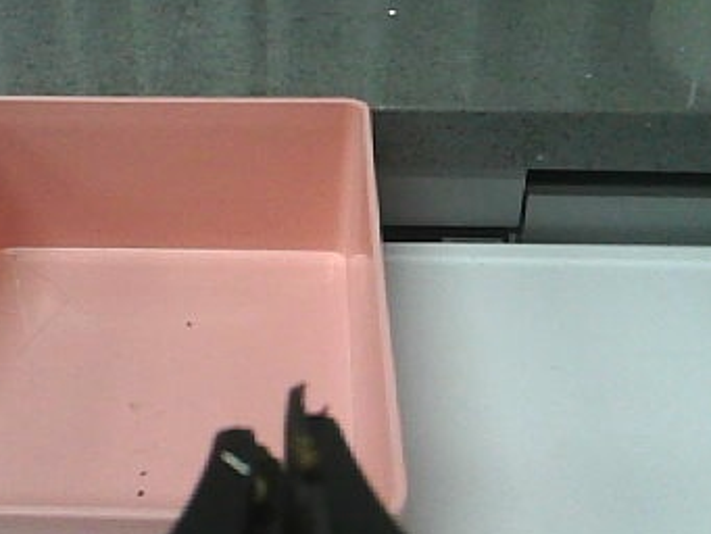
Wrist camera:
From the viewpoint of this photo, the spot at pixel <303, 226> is 623 millimetres away.
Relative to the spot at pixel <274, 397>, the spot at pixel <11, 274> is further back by 79 millimetres.
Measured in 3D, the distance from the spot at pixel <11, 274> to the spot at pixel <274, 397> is 193 millimetres.
